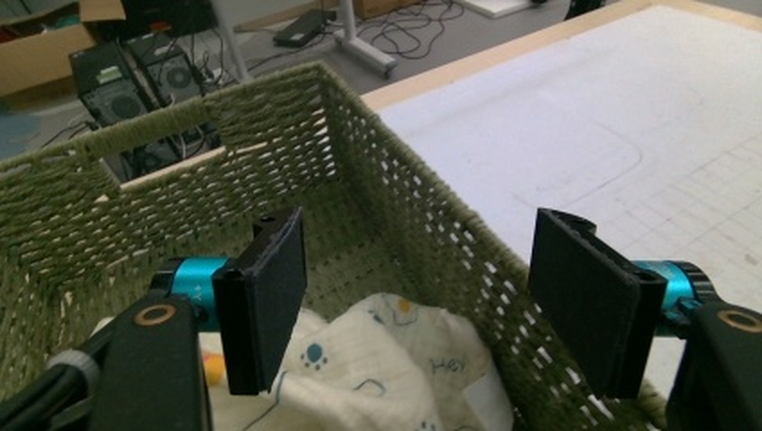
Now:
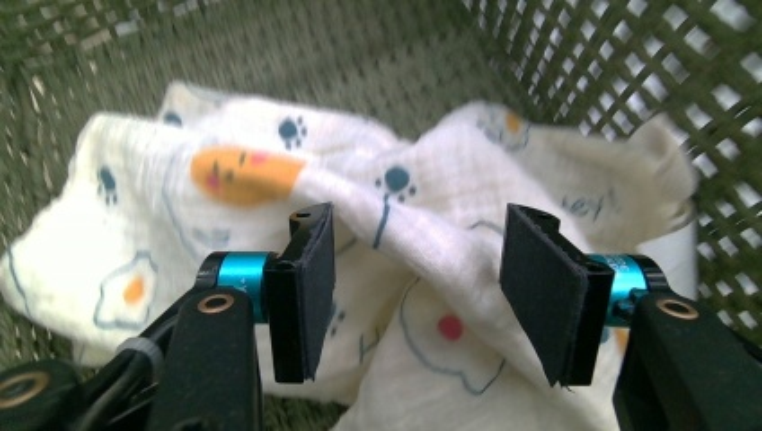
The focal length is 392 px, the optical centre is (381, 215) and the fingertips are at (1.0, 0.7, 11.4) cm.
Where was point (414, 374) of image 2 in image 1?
out of view
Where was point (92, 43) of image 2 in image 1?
[114, 265]
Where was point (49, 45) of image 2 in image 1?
[84, 270]
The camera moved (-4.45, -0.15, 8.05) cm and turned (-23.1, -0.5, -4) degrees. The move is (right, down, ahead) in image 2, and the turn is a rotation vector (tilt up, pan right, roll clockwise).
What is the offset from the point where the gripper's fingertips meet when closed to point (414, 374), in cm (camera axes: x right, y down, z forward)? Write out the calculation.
Match in image 1: out of view, so can't triangulate
Depth by eye ~ 12.4 cm
Right of the camera = (x - centre x) * depth / focal length = (414 - 381) * 12.4 / 392 = 1.0 cm
Down from the camera = (y - centre y) * depth / focal length = (374 - 215) * 12.4 / 392 = 5.0 cm
From the fingertips = (right, down, depth) - fingertips = (1.0, 5.0, 12.4) - (1.0, 0.7, 11.4) = (0.0, 4.3, 1.0) cm
Would closing now pinch that exact spot? no
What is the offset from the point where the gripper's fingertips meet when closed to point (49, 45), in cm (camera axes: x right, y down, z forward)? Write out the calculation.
Match in image 1: (84, 270)
Lens distortion: too large to triangulate
Depth by eye ~ 21.7 cm
Right of the camera ~ -18.6 cm
Down from the camera ~ -9.5 cm
From the fingertips = (right, down, depth) - fingertips = (-18.6, -9.5, 21.7) - (1.0, 0.7, 11.4) = (-19.6, -10.2, 10.3) cm
Would closing now pinch that exact spot? no
